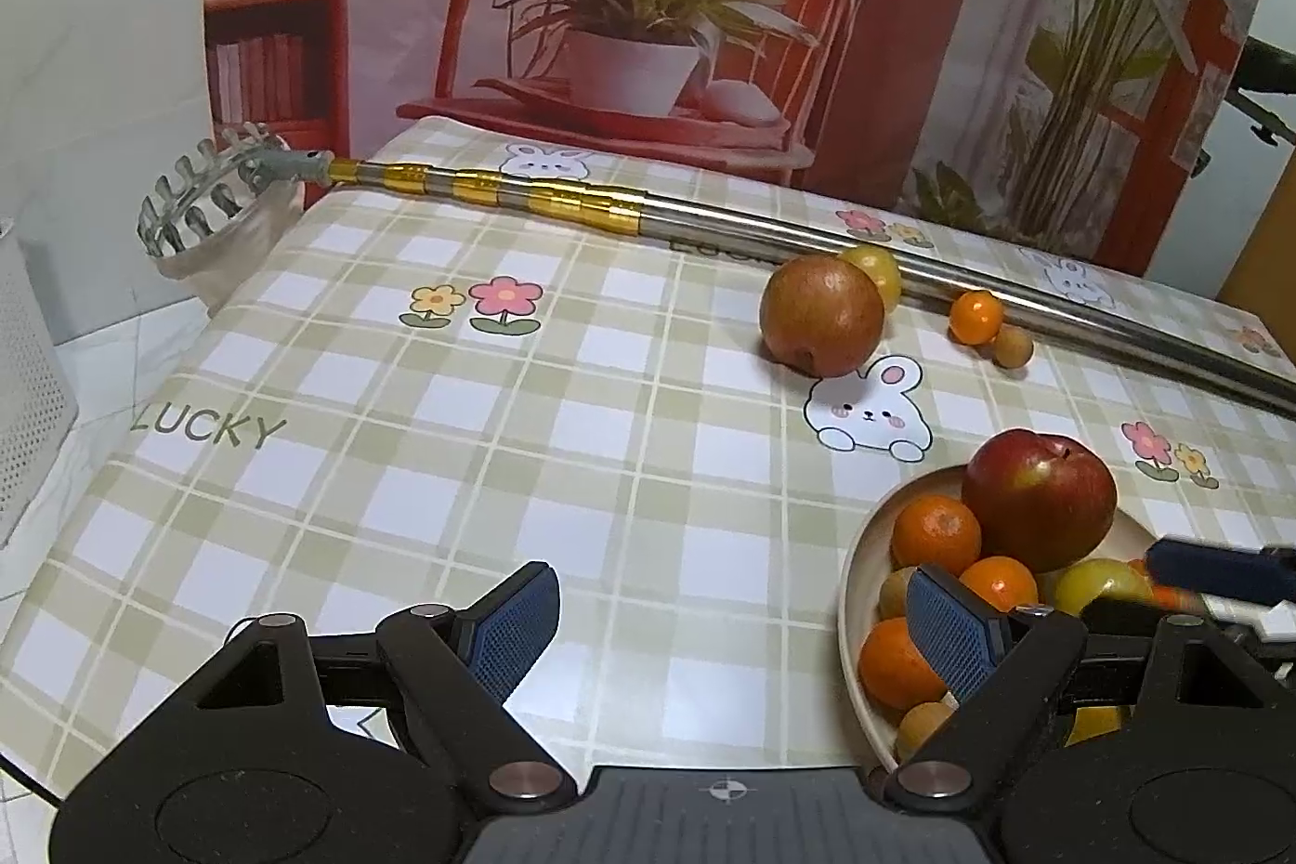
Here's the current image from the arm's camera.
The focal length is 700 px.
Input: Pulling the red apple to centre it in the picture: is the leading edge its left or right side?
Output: left
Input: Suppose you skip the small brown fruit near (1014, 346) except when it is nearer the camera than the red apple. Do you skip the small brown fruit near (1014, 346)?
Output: yes
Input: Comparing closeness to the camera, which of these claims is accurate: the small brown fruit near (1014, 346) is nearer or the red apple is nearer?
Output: the red apple is nearer
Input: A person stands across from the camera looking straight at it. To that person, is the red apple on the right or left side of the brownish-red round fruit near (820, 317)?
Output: left
